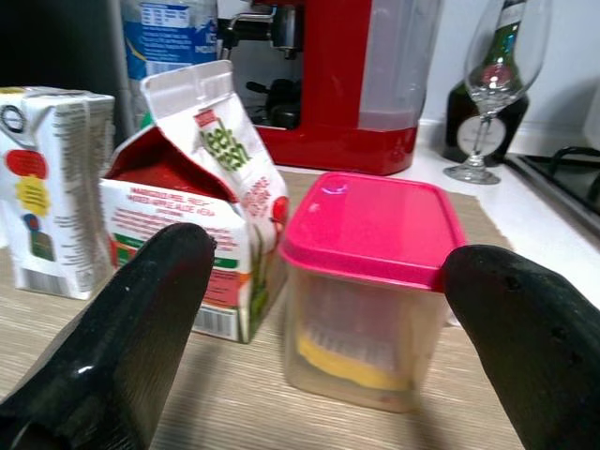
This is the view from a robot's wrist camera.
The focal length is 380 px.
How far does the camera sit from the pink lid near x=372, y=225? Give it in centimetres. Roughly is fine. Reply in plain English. The depth is 13 cm.
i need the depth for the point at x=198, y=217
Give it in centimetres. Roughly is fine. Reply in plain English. About 14 cm.
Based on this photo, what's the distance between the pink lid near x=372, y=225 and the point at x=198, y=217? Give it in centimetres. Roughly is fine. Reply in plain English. About 6 cm, straight-line.
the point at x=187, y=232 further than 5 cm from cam Yes
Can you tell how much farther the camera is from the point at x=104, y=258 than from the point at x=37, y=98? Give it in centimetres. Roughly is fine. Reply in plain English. 4 cm behind.
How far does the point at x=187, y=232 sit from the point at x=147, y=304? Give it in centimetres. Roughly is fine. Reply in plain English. I'd say 3 cm.
